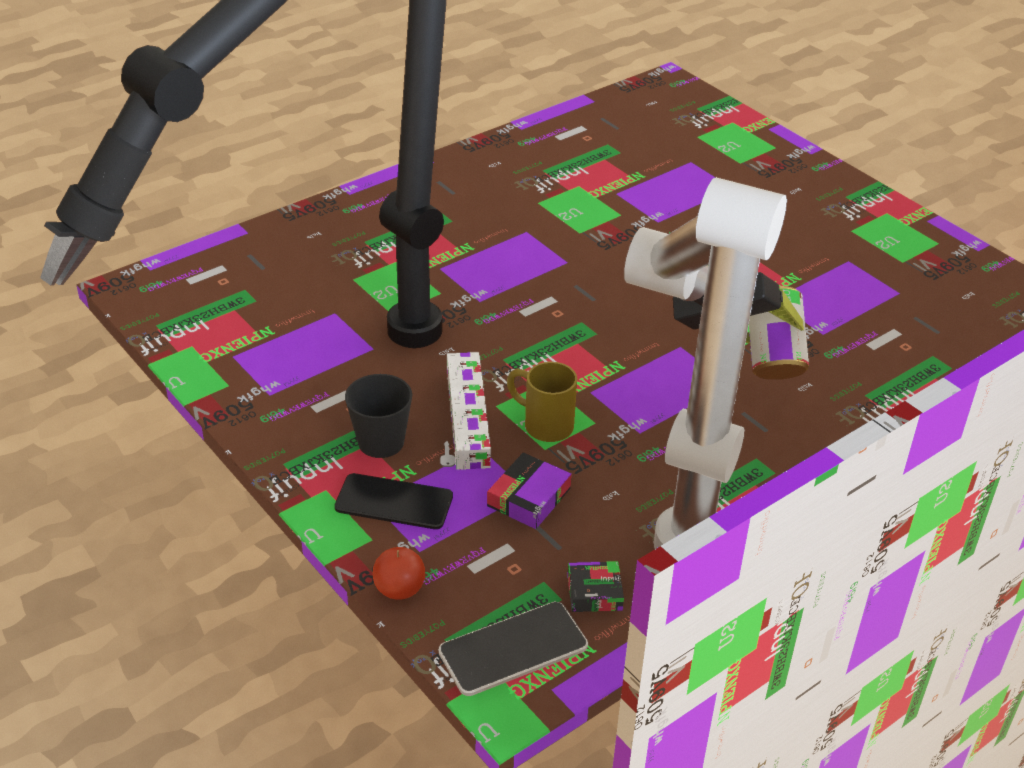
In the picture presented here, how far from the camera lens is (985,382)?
1.249 meters

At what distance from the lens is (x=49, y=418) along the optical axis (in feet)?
10.083

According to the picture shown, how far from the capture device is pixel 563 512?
5.816ft

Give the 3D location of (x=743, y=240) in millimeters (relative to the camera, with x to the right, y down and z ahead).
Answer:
(232, -144, 1395)

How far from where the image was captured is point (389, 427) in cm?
179.7

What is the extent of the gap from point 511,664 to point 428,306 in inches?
24.18

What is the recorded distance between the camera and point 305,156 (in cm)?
392.2

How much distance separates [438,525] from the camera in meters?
1.741

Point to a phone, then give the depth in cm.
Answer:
(512, 648), 159.6 cm

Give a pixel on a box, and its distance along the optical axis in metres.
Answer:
(529, 490), 1.762 metres

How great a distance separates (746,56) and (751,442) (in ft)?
9.261

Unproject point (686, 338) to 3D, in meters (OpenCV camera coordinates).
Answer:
(0.257, -0.067, 2.047)

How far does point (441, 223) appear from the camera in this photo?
1.910m

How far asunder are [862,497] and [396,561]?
0.613m

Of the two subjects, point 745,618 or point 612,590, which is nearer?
point 745,618

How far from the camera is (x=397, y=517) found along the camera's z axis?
174.9 cm

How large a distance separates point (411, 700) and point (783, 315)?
1119 mm

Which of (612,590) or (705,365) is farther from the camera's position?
(612,590)

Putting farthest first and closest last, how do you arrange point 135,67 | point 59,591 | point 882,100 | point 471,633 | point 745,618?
point 882,100 → point 59,591 → point 471,633 → point 135,67 → point 745,618
